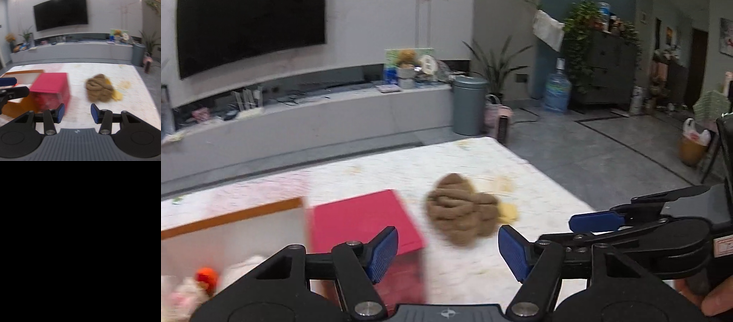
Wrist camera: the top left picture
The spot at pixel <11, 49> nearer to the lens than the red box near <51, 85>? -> no
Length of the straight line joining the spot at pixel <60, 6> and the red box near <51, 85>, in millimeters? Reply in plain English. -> distance from the spot at pixel <60, 6> to the red box near <51, 85> is roughly 1787 mm
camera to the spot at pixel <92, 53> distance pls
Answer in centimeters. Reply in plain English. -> The camera is separated from the spot at pixel <92, 53> by 167.4 cm.
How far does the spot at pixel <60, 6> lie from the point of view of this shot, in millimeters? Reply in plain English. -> In camera coordinates, the spot at pixel <60, 6> has a depth of 1313 mm.
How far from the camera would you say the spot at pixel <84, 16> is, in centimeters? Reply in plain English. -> Along the camera's viewing axis, the spot at pixel <84, 16> is 141.3 cm out.
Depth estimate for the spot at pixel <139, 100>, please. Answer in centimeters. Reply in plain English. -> The distance from the camera to the spot at pixel <139, 100> is 34.0 cm.
